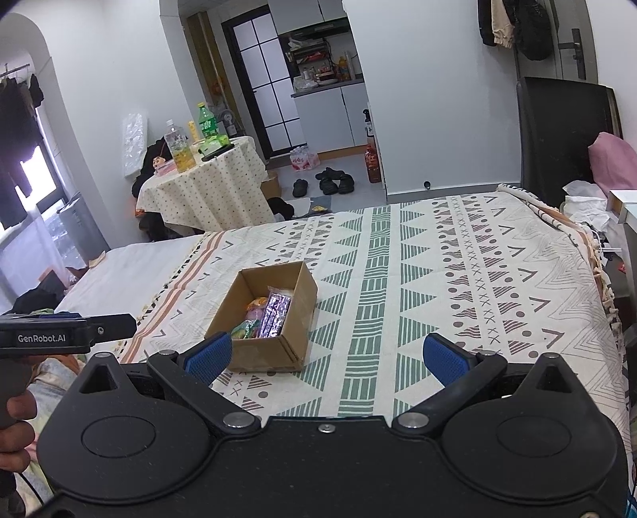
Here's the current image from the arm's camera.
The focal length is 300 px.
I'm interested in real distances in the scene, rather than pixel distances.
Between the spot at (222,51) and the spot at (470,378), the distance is 3874 mm.
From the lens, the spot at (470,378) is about 72 mm away.
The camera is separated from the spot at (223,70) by 2860 mm.
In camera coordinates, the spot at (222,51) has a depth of 2716 mm.
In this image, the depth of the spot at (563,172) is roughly 614 mm.
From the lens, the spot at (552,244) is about 484 mm away.
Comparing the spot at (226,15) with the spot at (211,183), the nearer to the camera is the spot at (211,183).
